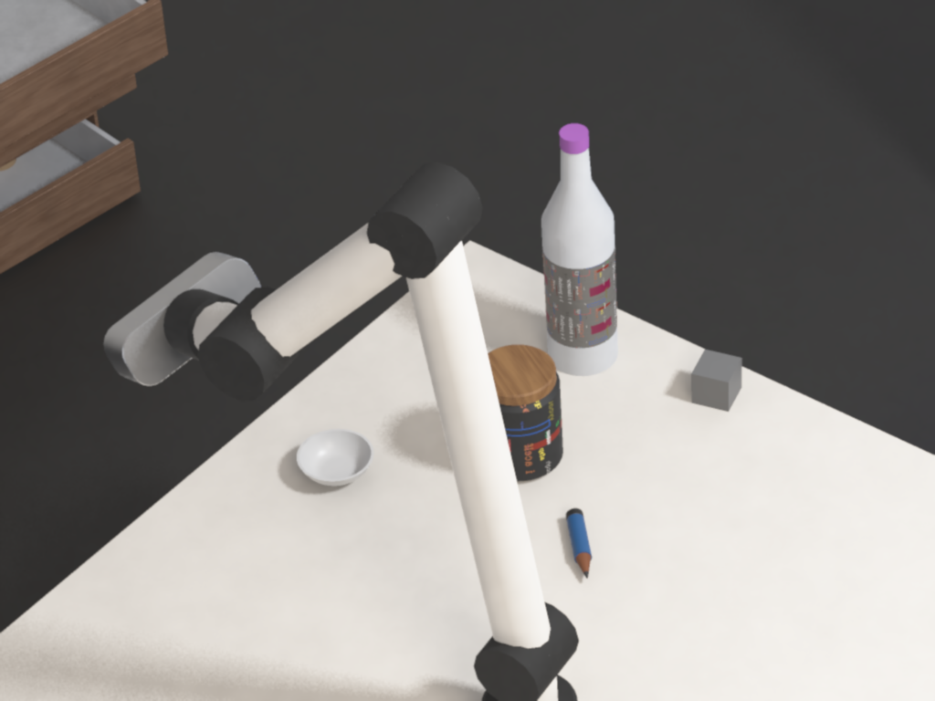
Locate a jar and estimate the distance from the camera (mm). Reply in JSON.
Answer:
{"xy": [529, 408], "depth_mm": 3693}

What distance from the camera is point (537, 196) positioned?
16.714 ft

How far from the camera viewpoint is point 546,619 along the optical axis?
11.171ft

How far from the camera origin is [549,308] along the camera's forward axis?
3849mm

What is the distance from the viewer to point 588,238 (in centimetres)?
376.2

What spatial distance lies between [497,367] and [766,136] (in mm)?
1542

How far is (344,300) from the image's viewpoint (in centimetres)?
316.3

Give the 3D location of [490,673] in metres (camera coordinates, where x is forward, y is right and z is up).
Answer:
(3.418, 0.022, -0.305)

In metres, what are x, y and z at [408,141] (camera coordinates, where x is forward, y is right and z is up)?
(5.206, -0.085, 0.301)

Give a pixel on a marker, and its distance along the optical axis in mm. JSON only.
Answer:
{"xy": [579, 539], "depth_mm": 3667}

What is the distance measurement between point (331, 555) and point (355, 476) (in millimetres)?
98

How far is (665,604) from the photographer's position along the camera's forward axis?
3616mm

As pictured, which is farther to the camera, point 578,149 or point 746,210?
point 746,210

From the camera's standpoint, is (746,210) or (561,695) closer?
(561,695)

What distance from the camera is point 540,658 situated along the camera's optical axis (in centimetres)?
339.8

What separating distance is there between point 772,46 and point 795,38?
3.9cm

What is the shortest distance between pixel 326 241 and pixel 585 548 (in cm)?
146.4

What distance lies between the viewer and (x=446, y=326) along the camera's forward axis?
317.5 cm

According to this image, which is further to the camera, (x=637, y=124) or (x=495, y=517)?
(x=637, y=124)
